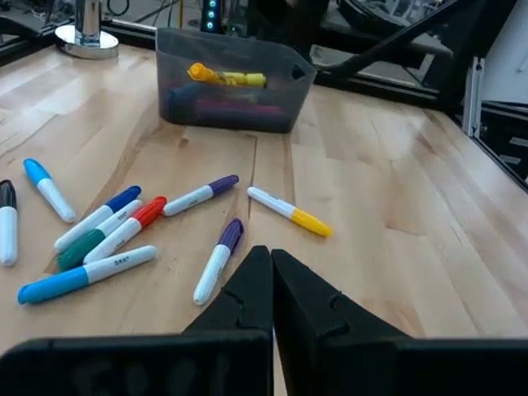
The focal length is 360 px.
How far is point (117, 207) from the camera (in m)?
0.24
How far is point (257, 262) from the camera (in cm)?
9.3
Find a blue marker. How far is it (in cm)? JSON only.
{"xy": [105, 209], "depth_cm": 23.0}
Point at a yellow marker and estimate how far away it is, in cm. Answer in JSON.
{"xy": [300, 218], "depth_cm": 26.6}
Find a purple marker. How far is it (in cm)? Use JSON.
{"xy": [220, 186], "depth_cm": 28.5}
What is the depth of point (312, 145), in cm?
36.8
